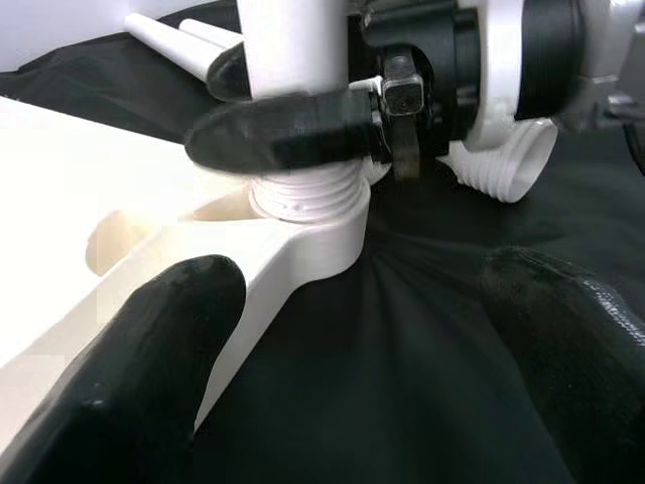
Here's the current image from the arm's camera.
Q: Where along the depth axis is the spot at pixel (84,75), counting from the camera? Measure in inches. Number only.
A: 14.1
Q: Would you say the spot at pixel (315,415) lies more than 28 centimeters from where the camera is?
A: No.
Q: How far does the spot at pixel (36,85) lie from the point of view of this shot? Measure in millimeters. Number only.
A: 351
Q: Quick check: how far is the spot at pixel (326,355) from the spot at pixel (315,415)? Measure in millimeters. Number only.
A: 25
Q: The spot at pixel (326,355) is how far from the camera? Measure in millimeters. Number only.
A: 167
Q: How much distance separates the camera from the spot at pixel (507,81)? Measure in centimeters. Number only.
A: 12.0
